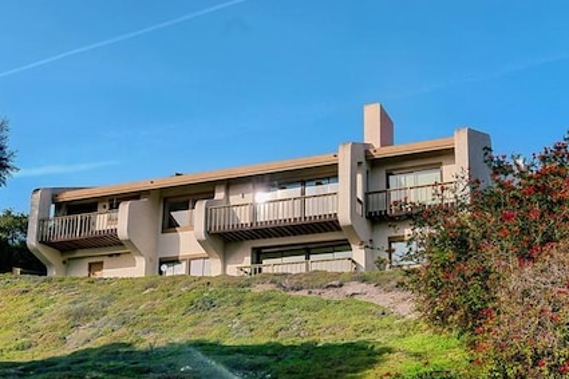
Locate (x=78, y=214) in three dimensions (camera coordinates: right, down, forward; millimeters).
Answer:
(-7569, 934, 31408)

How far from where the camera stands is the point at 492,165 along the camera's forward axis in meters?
14.8

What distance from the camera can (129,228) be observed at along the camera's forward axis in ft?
98.3

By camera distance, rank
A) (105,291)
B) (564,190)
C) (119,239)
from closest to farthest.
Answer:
(564,190) < (105,291) < (119,239)

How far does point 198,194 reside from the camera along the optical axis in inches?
1244

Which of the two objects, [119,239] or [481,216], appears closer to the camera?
[481,216]

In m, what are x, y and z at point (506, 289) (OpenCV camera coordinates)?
(2.69, 1.22, 10.48)

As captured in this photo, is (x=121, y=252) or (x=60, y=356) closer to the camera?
(x=60, y=356)

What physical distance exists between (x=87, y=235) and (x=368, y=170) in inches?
407

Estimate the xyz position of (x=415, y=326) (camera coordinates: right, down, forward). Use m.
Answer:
(2.46, 2.57, 16.21)

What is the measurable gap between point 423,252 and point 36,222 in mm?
21774

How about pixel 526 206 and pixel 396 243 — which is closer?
pixel 526 206

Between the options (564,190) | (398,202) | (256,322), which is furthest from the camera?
(256,322)

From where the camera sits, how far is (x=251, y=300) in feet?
69.0

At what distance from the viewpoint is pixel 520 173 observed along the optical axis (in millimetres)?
12886

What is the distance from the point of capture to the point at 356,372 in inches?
534

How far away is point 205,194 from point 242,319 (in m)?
12.7

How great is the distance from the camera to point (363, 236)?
27.4 m

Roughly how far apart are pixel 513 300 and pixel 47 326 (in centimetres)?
1376

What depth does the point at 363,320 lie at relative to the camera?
1787cm

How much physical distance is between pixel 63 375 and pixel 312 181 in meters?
15.4

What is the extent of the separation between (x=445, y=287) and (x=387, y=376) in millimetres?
1818

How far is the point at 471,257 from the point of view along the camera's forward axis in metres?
12.1
